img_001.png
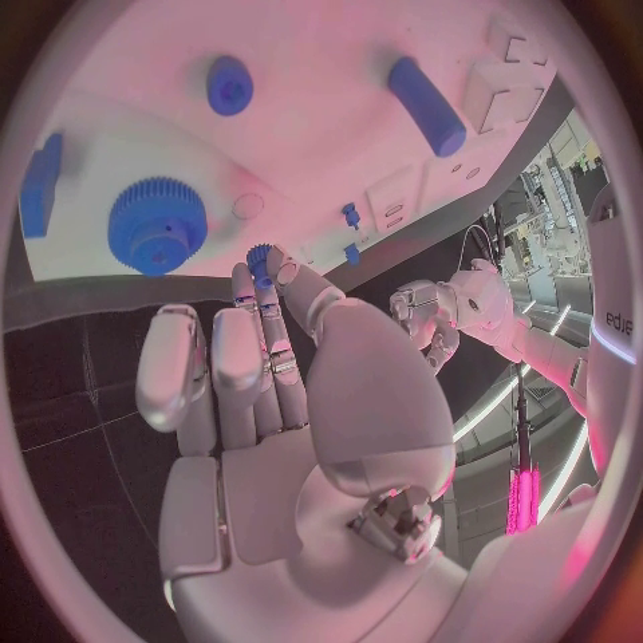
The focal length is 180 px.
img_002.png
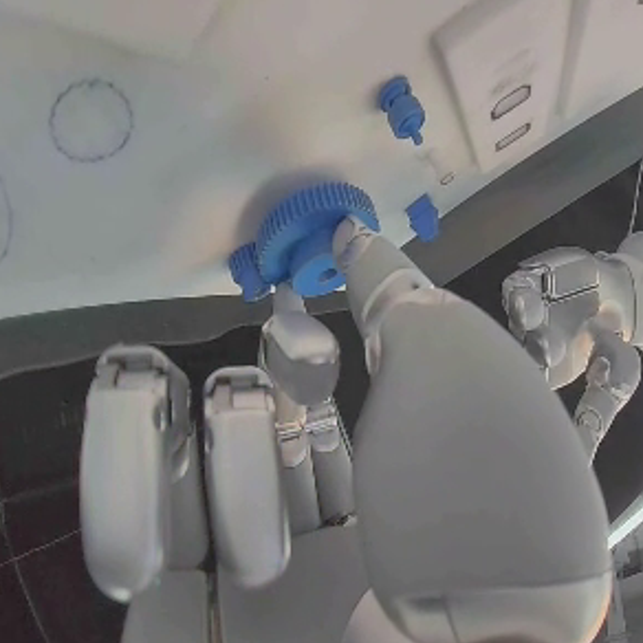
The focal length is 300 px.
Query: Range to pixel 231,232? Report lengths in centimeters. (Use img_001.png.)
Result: 12.6 cm.
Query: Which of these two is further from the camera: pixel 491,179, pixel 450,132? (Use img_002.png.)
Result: Pixel 491,179.
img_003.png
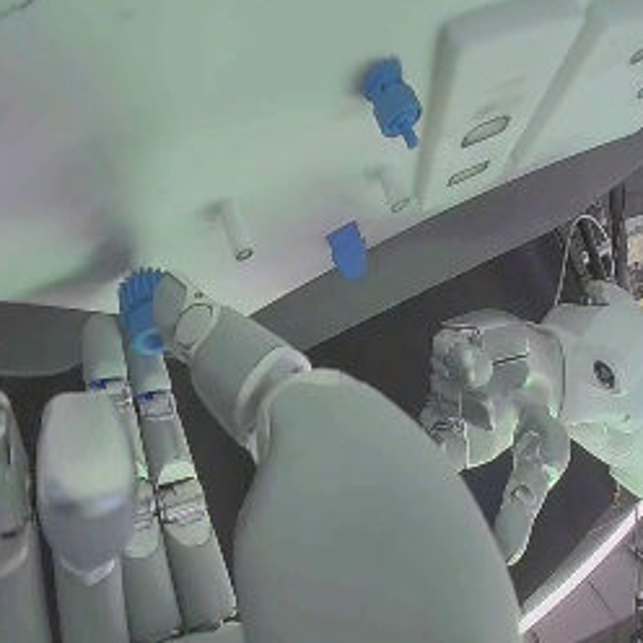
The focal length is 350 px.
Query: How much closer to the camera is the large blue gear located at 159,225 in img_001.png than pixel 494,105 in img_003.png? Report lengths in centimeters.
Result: 6.3 cm.
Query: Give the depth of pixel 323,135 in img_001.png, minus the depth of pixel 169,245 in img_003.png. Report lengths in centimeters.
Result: -6.0 cm.
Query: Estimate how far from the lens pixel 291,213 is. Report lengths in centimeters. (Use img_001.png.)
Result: 14.0 cm.
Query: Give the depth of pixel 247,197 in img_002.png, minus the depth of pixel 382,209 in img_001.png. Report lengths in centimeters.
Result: -5.1 cm.
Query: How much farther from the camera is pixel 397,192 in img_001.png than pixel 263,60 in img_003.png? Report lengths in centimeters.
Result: 7.0 cm.
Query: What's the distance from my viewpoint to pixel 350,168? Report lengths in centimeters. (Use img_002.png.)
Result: 13.8 cm.
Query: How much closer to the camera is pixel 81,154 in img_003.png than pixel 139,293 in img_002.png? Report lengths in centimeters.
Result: 7.0 cm.
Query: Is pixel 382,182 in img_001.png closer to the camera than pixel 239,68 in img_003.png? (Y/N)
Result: N.
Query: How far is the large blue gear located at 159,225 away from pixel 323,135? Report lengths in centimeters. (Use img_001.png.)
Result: 9.2 cm.
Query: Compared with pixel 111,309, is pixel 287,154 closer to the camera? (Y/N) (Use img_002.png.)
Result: Y.
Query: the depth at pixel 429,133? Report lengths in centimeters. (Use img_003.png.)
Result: 14.5 cm.
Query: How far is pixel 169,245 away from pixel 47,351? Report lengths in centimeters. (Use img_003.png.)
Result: 9.0 cm.
